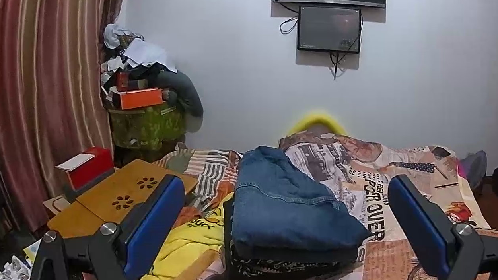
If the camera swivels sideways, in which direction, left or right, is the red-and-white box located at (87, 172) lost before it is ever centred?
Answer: right
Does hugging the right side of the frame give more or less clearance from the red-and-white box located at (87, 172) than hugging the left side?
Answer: more
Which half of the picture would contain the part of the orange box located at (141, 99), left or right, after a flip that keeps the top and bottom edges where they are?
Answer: right
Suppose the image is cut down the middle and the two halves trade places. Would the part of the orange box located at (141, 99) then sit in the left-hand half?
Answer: no
